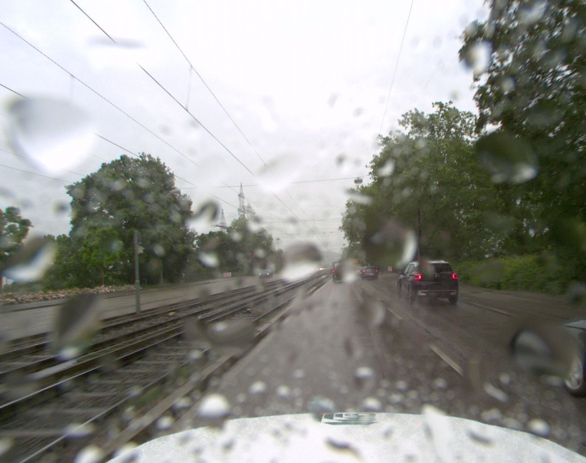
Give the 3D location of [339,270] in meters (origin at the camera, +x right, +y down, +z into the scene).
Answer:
(4.38, 3.52, 35.18)

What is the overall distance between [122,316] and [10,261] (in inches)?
703

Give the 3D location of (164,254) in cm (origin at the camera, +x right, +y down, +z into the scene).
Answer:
(-1468, 286, 4848)

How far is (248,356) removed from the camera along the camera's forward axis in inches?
267

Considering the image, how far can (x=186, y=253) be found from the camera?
54.8 m

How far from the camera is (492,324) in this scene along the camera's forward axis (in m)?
8.95

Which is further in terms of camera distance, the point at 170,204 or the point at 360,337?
the point at 170,204

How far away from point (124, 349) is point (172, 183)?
46.1 meters

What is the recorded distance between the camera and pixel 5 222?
2873 cm

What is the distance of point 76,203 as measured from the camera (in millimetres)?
47342

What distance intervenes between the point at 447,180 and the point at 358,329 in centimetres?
2568

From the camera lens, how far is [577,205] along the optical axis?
1393 cm

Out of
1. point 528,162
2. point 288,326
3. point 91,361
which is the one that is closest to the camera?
point 91,361

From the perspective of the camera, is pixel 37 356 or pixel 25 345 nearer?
pixel 37 356

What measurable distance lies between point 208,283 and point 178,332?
43.6 meters

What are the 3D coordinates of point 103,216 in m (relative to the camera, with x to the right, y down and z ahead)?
(-20.29, -1.42, 46.41)

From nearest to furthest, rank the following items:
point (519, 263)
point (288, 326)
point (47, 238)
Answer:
point (288, 326), point (519, 263), point (47, 238)

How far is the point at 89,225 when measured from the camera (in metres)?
40.2

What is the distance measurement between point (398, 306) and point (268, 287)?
2442 cm

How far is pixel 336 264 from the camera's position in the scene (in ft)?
116

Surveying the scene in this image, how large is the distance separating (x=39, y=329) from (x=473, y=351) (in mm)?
14182

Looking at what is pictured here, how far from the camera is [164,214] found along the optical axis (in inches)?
1890

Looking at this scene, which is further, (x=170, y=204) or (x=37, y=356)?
(x=170, y=204)
